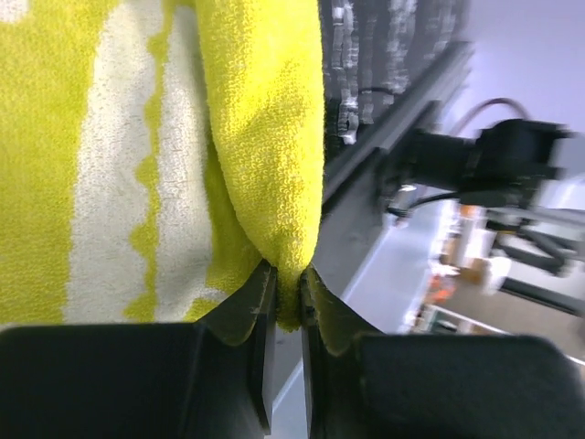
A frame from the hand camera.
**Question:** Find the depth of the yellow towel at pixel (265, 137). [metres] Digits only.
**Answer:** 0.121

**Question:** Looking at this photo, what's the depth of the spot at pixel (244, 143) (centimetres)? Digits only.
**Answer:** 12.2

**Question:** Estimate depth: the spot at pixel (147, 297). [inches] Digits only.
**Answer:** 5.4

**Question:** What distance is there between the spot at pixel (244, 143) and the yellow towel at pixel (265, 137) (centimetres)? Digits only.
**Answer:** 0.8

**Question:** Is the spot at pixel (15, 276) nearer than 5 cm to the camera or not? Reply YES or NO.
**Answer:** NO

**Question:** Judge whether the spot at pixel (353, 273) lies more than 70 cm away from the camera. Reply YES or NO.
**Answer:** NO

